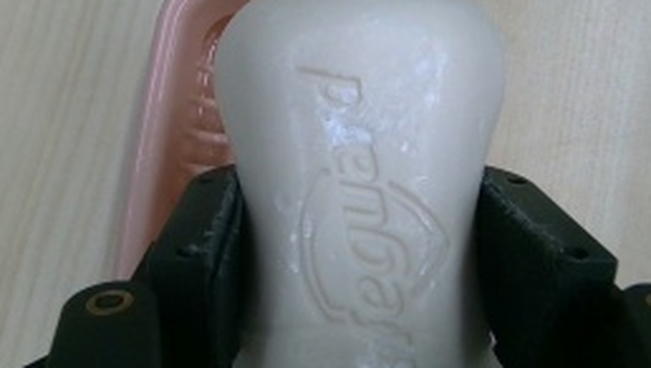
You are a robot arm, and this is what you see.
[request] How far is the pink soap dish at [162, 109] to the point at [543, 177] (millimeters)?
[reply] Around 115 mm.
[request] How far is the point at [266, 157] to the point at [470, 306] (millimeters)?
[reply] Around 36 mm.
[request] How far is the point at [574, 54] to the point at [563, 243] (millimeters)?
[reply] Around 125 mm.
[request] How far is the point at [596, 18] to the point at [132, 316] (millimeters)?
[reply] Around 171 mm.
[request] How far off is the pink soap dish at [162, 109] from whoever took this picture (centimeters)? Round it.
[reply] Looks like 15 cm.
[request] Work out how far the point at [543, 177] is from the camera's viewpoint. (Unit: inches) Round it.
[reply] That's 7 in.
